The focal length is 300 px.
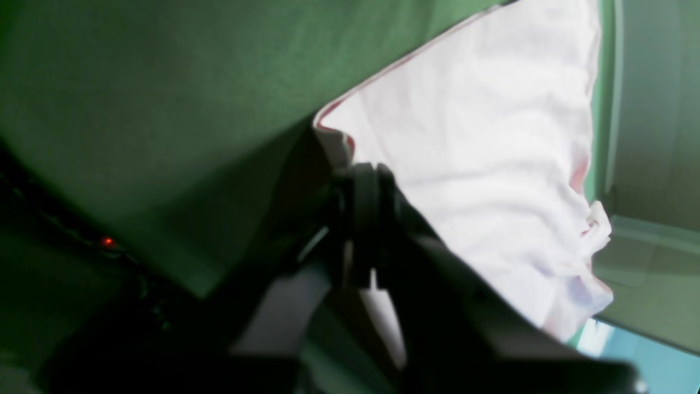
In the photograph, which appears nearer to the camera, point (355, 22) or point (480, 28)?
point (355, 22)

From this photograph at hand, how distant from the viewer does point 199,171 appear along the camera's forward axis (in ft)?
0.46

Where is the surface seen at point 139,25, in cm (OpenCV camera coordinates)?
(-8.7, -7.0, 11.8)

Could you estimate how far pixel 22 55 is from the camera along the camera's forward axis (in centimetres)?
10.0

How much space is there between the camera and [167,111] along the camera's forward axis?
12.9 cm

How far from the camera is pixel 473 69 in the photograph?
24.9 centimetres

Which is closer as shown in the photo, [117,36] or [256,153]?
[117,36]

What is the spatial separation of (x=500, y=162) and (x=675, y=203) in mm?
718

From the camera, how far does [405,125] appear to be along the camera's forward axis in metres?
0.21

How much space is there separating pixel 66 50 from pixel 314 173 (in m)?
0.12

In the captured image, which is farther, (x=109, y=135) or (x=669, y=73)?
(x=669, y=73)

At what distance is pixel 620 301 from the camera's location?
693 mm

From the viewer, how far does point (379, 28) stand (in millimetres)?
190

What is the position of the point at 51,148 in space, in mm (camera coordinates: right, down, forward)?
(-113, -19, 108)

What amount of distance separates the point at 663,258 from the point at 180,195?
1.02 meters

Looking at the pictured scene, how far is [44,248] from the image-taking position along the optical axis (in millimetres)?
116

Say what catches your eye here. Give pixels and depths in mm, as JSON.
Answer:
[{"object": "t-shirt", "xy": [480, 137], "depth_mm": 265}]
